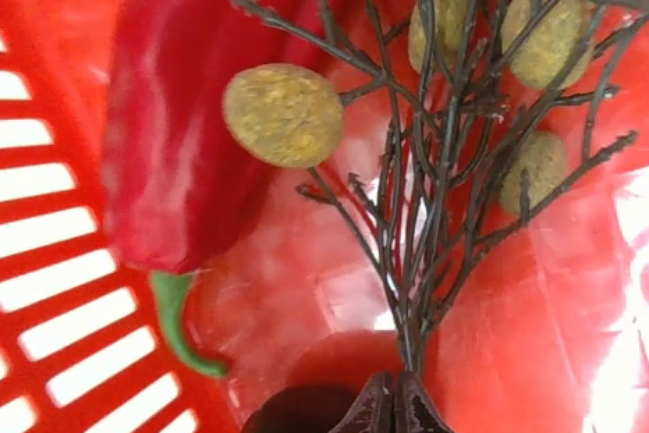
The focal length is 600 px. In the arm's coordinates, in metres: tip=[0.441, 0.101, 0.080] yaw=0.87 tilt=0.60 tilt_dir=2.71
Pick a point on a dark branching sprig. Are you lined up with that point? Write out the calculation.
Dark branching sprig: pixel (433, 197)
Spot straight below the gripper: (415, 340)
Gap right in the image ~ 0.005 m
Gap up in the image ~ 0.042 m
Image right, in the arm's axes = (cos(yaw), sin(yaw)) = (cos(0.87), sin(0.87)) = (0.645, 0.764)
Image up, in the arm's axes = (-sin(yaw), cos(yaw)) = (-0.764, 0.645)
Move = gap right * image right + gap up * image up = 0.005 * (0.645, 0.764) + 0.042 * (-0.764, 0.645) = (-0.029, 0.031) m
Goal = tip + move = (0.441, 0.101) + (-0.029, 0.031) = (0.412, 0.132) m
Length of the move = sqrt((-0.029)**2 + 0.031**2) = 0.042 m
Lined up (within 0.02 m)? 0.042 >= 0.02, so no
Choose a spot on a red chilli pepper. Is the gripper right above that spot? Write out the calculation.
Red chilli pepper: pixel (169, 114)
Spot straight below the gripper: (415, 340)
Gap right in the image ~ -0.060 m
Gap up in the image ~ 0.063 m
Image right, in the arm's axes = (cos(yaw), sin(yaw)) = (cos(0.87), sin(0.87)) = (0.645, 0.764)
Image up, in the arm's axes = (-sin(yaw), cos(yaw)) = (-0.764, 0.645)
Move = gap right * image right + gap up * image up = -0.060 * (0.645, 0.764) + 0.063 * (-0.764, 0.645) = (-0.087, -0.005) m
Goal = tip + move = (0.441, 0.101) + (-0.087, -0.005) = (0.354, 0.096) m
Length of the move = sqrt((-0.087)**2 + (-0.005)**2) = 0.087 m
Lined up (within 0.02 m)? 0.087 >= 0.02, so no
